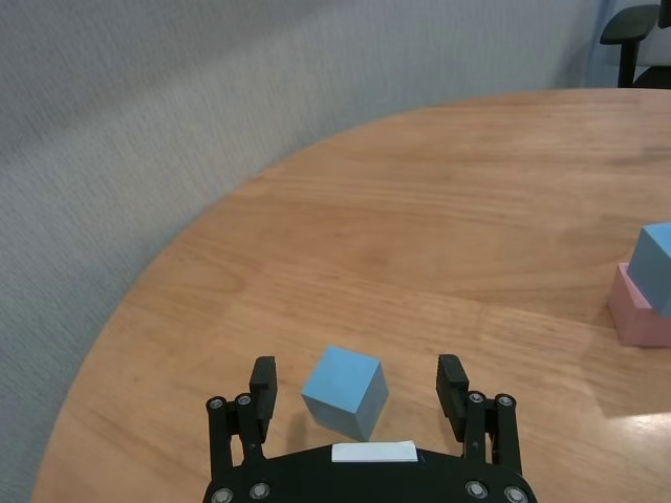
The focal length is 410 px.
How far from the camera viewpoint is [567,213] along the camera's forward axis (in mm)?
288

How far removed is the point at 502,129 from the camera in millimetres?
392

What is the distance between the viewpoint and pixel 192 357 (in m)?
0.269

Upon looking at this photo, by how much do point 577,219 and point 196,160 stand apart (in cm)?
32.3

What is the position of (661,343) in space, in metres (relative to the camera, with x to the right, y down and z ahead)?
(0.162, 0.043, 0.200)

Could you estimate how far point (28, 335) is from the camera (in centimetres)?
33.0

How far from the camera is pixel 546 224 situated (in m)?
0.285

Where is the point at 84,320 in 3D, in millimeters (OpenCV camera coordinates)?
(-217, 57, 359)

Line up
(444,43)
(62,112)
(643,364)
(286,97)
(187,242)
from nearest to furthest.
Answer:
(643,364) → (62,112) → (187,242) → (286,97) → (444,43)

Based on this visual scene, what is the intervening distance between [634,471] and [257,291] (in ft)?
0.760

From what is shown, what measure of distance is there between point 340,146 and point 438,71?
0.293m

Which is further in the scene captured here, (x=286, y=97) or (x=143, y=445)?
(x=286, y=97)

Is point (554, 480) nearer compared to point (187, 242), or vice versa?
point (554, 480)

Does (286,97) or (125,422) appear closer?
(125,422)

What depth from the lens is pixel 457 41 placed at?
641mm

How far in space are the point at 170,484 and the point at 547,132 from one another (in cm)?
39.6

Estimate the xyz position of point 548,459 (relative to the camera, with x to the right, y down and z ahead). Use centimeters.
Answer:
(9.5, 8.9, 17.8)

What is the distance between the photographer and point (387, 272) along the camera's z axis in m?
0.285

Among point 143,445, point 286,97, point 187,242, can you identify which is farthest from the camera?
point 286,97

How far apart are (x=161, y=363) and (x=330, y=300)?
0.391 ft

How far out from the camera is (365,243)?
31.4 cm

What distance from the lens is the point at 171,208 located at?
385mm
